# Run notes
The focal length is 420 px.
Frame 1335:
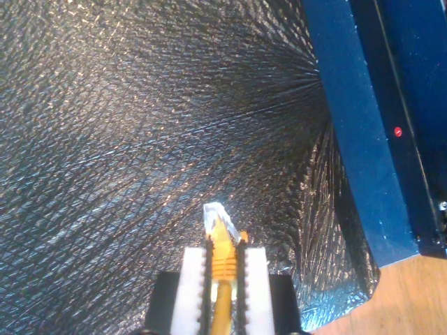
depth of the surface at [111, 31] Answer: Depth: 39.1 cm.
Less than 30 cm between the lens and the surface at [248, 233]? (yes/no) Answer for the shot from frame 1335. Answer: no
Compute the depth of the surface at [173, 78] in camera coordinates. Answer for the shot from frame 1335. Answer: Around 40.5 cm.
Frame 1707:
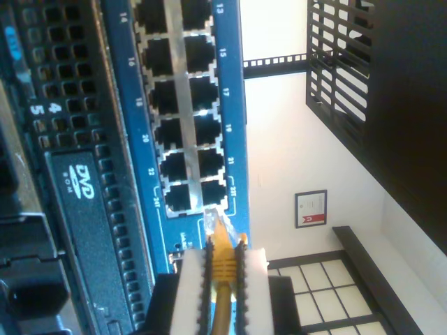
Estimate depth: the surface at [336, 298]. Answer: Roughly 355.8 cm from the viewpoint.
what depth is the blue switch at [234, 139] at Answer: Around 16.4 cm.
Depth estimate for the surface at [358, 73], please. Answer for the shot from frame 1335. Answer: 50.4 cm from the camera.
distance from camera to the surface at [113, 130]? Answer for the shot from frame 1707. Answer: 14.4 cm.
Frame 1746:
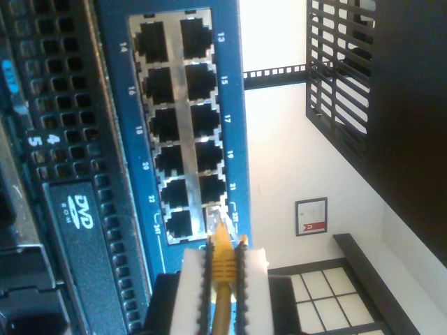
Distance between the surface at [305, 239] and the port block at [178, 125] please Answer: It's about 395.9 cm.
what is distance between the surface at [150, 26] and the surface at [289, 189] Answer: 355.9 cm or so.
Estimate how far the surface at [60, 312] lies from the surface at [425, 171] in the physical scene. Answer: I'd say 26.8 cm.
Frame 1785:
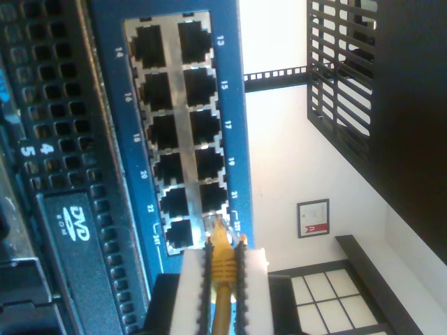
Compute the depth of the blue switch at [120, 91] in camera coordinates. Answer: Roughly 13.4 cm from the viewpoint.
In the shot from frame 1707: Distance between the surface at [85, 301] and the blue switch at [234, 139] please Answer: approx 8.8 cm
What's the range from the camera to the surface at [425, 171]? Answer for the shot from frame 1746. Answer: I'd estimate 32.1 cm.
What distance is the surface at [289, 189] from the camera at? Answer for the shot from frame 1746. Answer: It's roughly 364.3 cm from the lens.
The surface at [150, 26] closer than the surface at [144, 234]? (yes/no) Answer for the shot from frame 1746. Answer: yes
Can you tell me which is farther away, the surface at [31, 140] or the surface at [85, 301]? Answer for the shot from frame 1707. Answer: The surface at [85, 301] is the farther one.
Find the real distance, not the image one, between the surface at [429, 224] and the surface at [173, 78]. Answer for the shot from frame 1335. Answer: Close to 31.8 cm.
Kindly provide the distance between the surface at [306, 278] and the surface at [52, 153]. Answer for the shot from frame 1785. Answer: ~390.1 cm
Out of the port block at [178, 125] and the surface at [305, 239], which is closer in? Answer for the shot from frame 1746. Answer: Closer: the port block at [178, 125]
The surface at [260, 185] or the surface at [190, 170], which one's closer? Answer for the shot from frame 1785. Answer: The surface at [190, 170] is closer to the camera.
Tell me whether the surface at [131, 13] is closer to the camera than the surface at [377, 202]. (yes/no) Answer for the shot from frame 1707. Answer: yes
